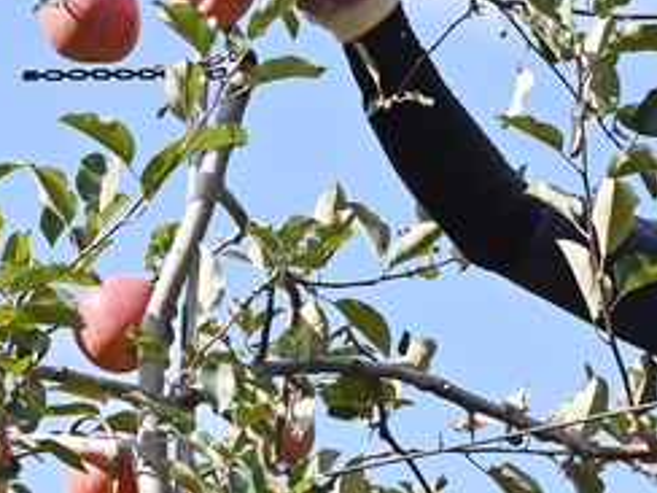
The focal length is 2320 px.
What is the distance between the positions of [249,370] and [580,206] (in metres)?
0.37

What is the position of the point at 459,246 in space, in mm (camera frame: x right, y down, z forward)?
(160, 0, 2854)

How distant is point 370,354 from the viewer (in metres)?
2.62

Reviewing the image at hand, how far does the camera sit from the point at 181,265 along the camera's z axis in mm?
2444

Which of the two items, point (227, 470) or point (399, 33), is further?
point (399, 33)

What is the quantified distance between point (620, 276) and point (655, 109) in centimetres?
22

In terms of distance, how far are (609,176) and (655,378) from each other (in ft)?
1.28

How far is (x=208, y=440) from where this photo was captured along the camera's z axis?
6.81 ft

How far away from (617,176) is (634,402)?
333 millimetres

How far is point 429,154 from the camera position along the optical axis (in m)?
2.88

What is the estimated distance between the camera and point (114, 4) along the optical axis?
261 centimetres

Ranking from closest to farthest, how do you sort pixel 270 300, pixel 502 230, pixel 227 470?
pixel 227 470
pixel 270 300
pixel 502 230

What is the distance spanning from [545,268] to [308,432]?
1.85 feet

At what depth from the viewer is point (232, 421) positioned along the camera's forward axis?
2.18 metres

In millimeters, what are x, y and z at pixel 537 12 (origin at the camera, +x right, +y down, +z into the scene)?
(209, -235, 2322)

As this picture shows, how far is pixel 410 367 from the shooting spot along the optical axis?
252 centimetres

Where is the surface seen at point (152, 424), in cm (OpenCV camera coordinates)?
(-18, 18, 237)

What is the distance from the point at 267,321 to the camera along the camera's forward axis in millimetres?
2427

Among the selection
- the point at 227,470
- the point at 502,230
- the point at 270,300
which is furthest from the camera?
the point at 502,230

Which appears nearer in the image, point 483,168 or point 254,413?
point 254,413

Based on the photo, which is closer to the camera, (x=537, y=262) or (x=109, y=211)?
(x=109, y=211)

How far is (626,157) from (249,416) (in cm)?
44

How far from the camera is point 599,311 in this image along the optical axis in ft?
7.65
